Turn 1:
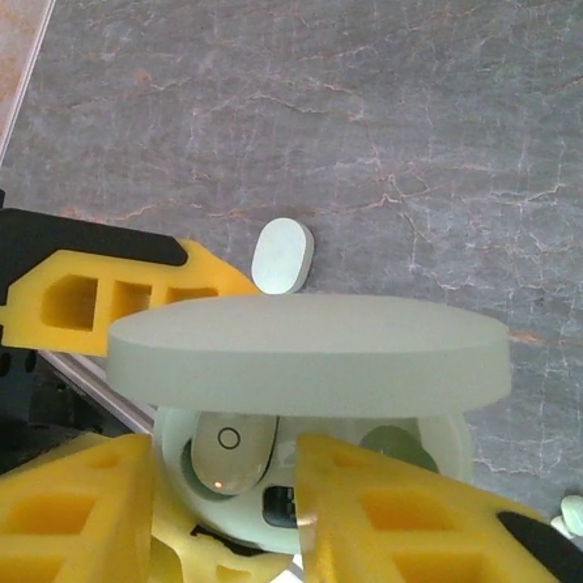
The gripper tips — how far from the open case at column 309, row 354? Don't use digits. Four centimetres.
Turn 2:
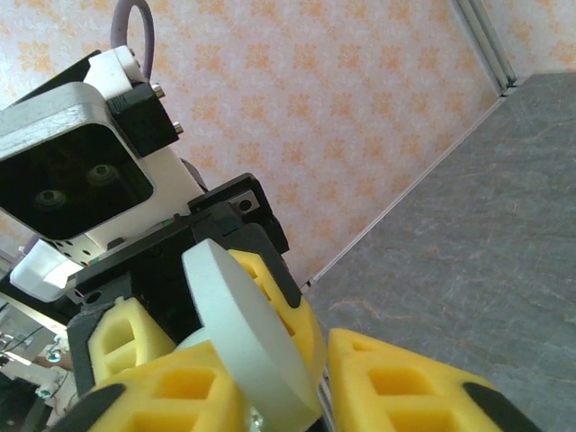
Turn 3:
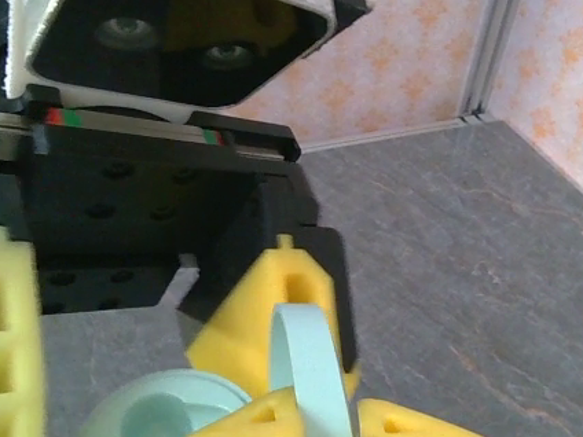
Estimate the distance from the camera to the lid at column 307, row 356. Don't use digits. Nine centimetres.
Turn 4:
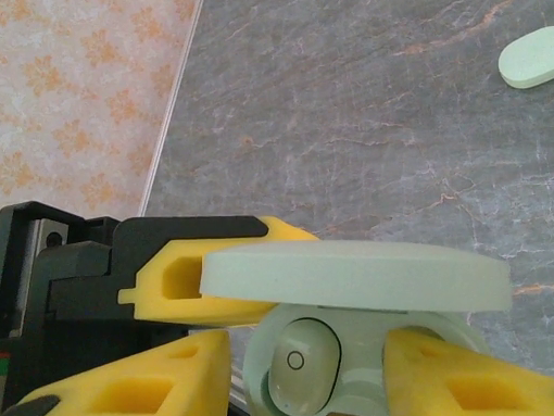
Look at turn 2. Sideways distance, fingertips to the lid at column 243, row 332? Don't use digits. Left by one centimetre.
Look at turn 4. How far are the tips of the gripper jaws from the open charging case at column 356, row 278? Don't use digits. Four centimetres.
